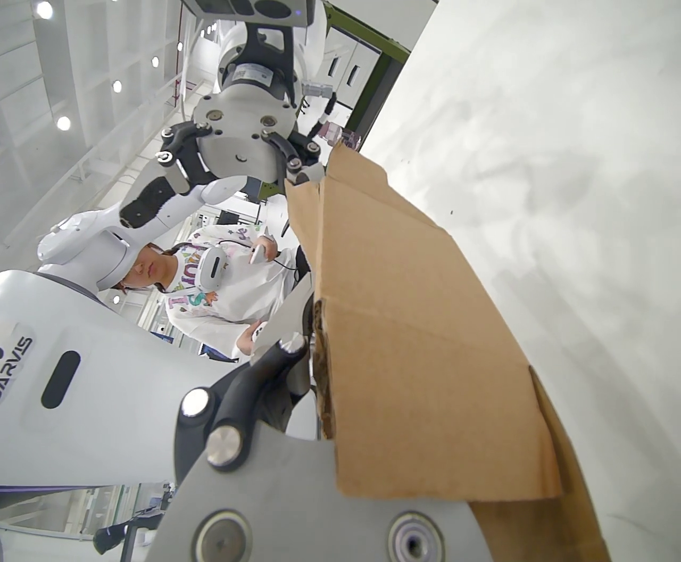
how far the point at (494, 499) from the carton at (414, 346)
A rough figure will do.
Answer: 4 cm
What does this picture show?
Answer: It shows robot grippers at a brown cardboard box, with a person in a white patterned top in the background.
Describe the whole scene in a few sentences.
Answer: A gripper in the foreground is next to a brown cardboard box on a pale surface, with another robot gripper at the far end of the box. Behind the white robot arms, a person in a white top with colourful lettering holds something in their hands. The room is bright, with round lights on the ceiling.
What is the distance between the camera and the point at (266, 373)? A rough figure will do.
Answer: 7 cm
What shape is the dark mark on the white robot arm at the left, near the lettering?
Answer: It is a long oval with rounded ends.
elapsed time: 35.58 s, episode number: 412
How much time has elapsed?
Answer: The elapsed time is 35.58 s.
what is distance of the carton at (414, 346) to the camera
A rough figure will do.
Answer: 7 cm
